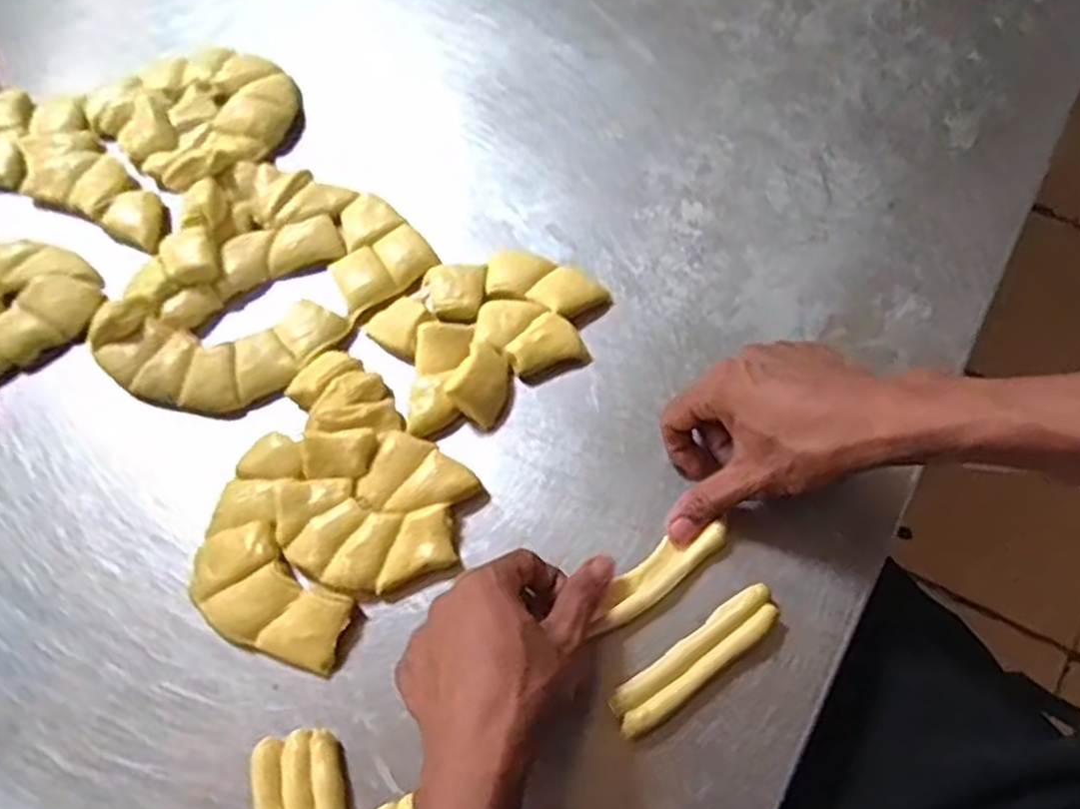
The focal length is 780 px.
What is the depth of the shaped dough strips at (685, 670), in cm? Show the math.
Edges: (619, 723), (772, 600)
Physical span ≈ 10.9 cm
Span in pixels = √((772 - 619)² + (723 - 600)²) = 196 px
Distance from the camera = focal length × physical span / span in pixels = 780 × 10.9 / 196 = 43.4 cm
